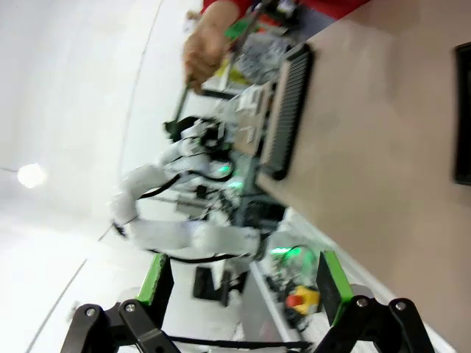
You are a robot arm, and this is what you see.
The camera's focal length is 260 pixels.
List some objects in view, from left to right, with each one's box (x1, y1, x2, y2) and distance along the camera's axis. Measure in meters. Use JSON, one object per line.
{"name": "clear plastic bag", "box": [235, 33, 291, 85], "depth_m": 2.449}
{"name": "red emergency stop button", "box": [286, 295, 304, 307], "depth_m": 0.743}

